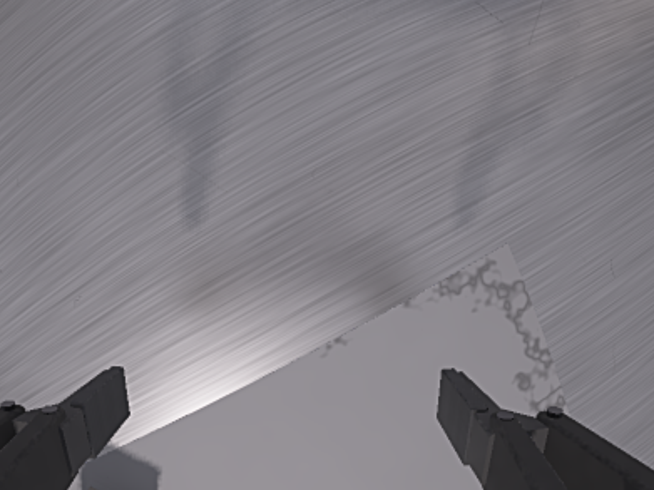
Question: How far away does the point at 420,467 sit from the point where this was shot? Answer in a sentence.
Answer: In camera coordinates, the point at 420,467 has a depth of 21.0 cm.

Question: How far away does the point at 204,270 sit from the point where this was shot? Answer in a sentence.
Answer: In camera coordinates, the point at 204,270 has a depth of 19.4 cm.

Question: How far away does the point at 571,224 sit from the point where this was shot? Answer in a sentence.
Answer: In camera coordinates, the point at 571,224 has a depth of 19.8 cm.

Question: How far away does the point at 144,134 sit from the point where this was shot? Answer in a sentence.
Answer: In camera coordinates, the point at 144,134 has a depth of 18.6 cm.

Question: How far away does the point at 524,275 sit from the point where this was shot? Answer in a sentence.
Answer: In camera coordinates, the point at 524,275 has a depth of 20.0 cm.

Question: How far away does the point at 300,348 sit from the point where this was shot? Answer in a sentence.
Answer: In camera coordinates, the point at 300,348 has a depth of 20.0 cm.

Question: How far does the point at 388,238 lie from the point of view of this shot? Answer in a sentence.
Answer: By my estimate, the point at 388,238 is 19.6 cm from the camera.

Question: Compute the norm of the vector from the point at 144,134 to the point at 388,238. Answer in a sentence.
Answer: The distance from the point at 144,134 to the point at 388,238 is 11.9 cm.

